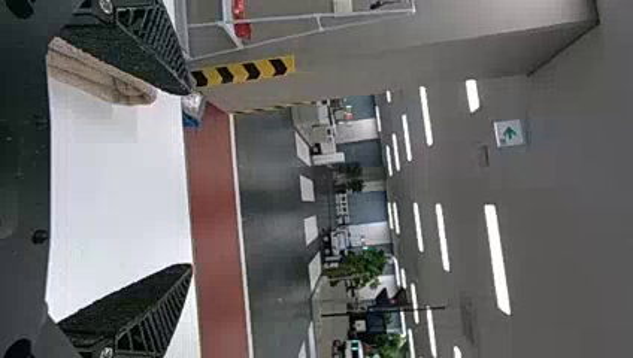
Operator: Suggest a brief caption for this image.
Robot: Sideways gripper view of an indoor workspace
Operator: Distance from camera: which is greater, pixel (594,209) or pixel (314,300)?
Robot: pixel (314,300)
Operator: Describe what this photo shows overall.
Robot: The view is turned on its side and shows a large indoor space with a grey floor, a red strip, green plants and rows of bright ceiling lights. In the foreground, two black ridged gripper fingers reach over a white surface with a folded beige cloth on it.
Operator: Distance of the towel at (100,73) from the lens?
Robot: It's about 0.38 meters away.
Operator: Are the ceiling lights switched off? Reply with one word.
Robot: No
